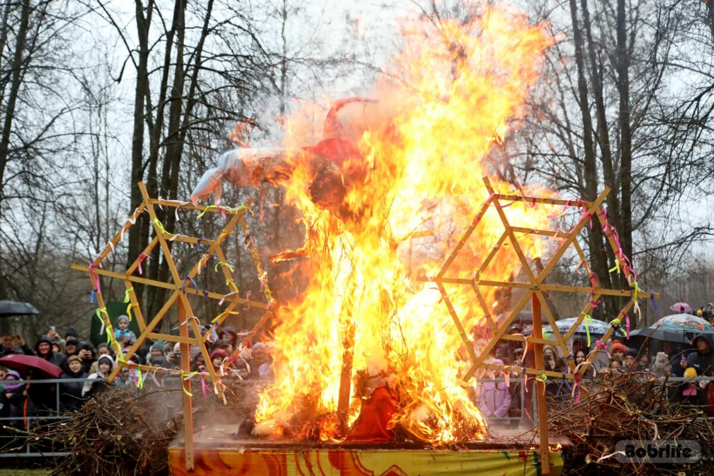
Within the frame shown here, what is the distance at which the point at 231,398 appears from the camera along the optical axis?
7.96 metres

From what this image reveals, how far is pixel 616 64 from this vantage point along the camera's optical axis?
1482cm

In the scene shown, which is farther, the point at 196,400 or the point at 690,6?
the point at 690,6

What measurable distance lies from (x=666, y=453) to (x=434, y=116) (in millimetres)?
3571

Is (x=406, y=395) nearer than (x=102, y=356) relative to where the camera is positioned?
Yes

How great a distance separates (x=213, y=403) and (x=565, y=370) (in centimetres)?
379

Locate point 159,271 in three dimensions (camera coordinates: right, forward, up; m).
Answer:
(-4.63, 16.95, -0.79)

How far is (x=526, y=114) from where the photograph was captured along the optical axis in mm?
12719

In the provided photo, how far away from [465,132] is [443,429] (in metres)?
2.78

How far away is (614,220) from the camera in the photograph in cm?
1596

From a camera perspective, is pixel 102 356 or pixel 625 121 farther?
pixel 625 121

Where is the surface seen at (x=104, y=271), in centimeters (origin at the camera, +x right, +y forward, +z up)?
(-199, 570, -26)

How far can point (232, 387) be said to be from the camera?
8.01 metres

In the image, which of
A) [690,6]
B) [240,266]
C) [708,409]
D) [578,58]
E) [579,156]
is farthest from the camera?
[240,266]

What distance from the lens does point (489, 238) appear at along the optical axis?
6.90 meters

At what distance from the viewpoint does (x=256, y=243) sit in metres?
16.9

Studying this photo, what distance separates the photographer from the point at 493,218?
6887 millimetres

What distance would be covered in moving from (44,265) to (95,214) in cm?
878

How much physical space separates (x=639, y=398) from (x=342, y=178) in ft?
10.9

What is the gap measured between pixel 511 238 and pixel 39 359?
7.41 m

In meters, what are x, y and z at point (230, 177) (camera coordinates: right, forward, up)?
(-1.21, 6.94, 0.58)

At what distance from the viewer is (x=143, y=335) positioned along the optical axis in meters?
5.66

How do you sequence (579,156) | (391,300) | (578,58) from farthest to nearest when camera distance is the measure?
(579,156) → (578,58) → (391,300)
